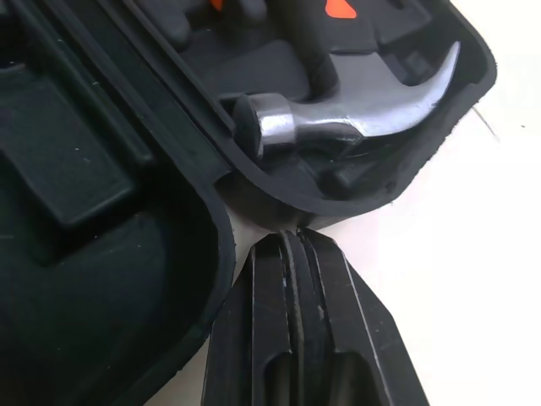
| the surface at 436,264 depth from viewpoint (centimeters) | 12.9 |
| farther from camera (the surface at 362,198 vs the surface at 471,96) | surface at 471,96 |
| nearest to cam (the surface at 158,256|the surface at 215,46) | surface at 158,256 |
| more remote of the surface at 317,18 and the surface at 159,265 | surface at 317,18 |
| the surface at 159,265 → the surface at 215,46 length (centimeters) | 8.2 |
